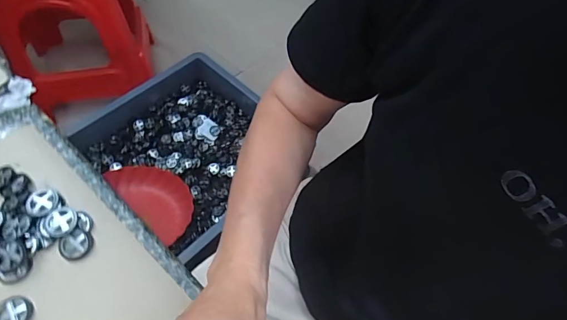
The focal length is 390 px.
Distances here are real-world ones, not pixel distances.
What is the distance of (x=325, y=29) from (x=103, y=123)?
2.448ft

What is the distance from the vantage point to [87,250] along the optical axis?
34.8 centimetres

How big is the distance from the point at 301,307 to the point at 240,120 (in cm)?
54.9

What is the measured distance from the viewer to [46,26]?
4.374 ft

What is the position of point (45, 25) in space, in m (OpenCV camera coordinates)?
(-0.811, -0.456, 1.331)

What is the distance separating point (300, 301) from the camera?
1.707 ft

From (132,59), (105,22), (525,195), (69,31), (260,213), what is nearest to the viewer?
(525,195)

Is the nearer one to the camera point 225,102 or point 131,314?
point 131,314

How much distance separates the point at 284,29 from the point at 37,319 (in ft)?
5.37

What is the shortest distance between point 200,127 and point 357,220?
0.63 m

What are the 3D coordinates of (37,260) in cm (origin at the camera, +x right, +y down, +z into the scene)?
(-21.5, 8.8, 34.2)

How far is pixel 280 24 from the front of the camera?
5.785 ft

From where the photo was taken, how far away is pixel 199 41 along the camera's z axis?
5.337 ft

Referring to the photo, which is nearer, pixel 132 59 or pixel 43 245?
pixel 43 245

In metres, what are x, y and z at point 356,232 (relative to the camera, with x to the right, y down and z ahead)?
(0.073, 0.072, 0.392)

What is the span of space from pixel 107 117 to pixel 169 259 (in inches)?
25.83

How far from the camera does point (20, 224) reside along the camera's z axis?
34.6cm

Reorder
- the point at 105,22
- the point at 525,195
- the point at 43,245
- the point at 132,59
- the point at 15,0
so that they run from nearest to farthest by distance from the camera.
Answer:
the point at 525,195 → the point at 43,245 → the point at 15,0 → the point at 105,22 → the point at 132,59

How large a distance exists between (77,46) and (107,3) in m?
0.45

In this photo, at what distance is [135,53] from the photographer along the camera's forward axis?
121.4cm

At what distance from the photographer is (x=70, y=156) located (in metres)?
0.41

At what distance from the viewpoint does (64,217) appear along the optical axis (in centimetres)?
35.0

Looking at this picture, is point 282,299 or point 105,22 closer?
point 282,299
